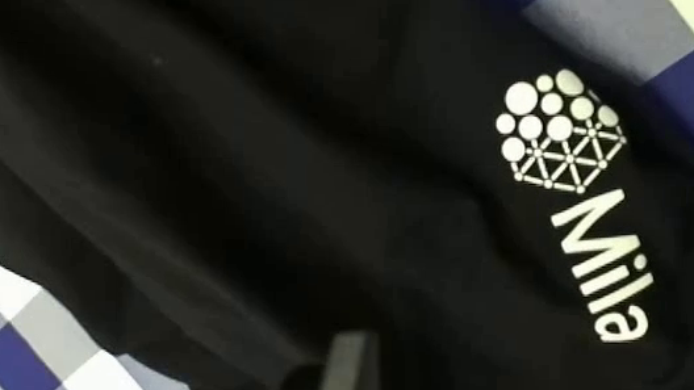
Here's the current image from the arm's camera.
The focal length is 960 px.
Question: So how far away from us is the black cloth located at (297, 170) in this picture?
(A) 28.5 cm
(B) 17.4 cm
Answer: A

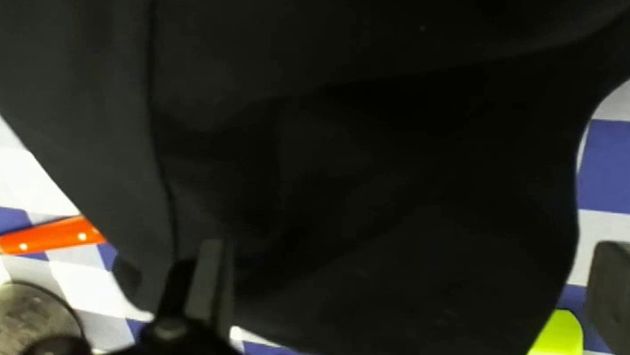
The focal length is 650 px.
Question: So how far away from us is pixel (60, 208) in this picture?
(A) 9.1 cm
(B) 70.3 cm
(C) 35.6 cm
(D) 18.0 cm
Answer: C

